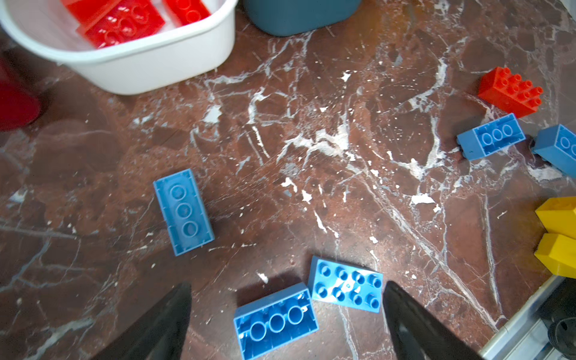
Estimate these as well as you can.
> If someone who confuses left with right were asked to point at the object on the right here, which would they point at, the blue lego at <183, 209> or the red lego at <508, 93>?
The blue lego.
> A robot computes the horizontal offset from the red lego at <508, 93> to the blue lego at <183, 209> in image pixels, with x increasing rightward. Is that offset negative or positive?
Negative.
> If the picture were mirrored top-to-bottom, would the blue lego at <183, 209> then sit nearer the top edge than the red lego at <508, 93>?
Yes.
